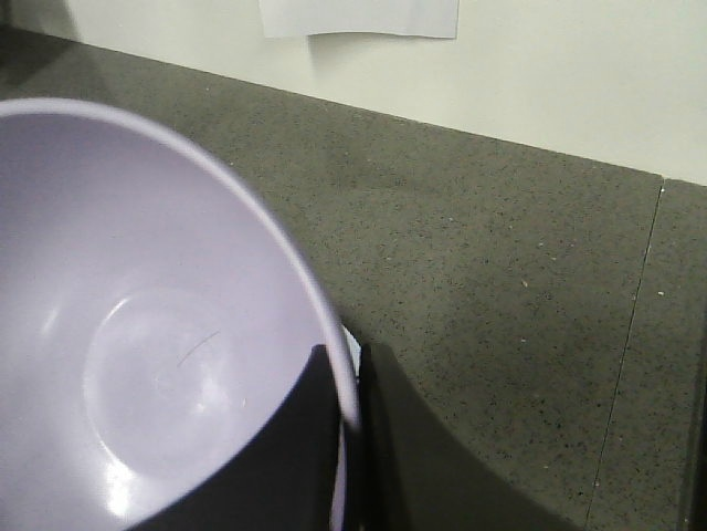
Question: The lavender bowl at (134, 333) is how far from the camera?
a: 8.7 cm b: 4.7 cm c: 16.0 cm d: 29.4 cm
Answer: c

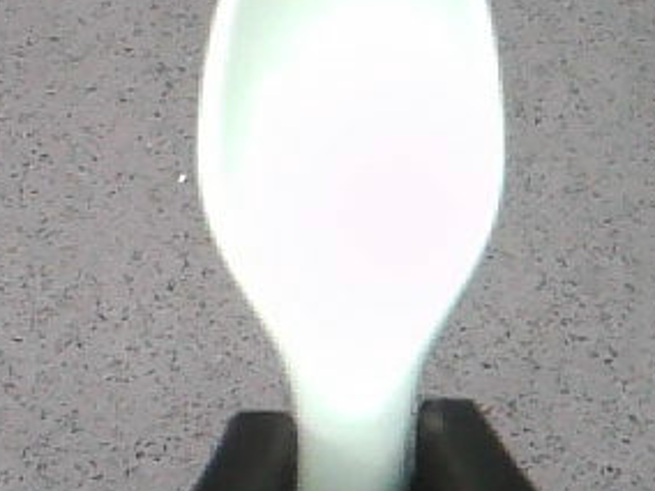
Question: The surface at (238, 457) is how far from the camera?
a: 7.0 cm b: 4.7 cm c: 10.4 cm
Answer: c

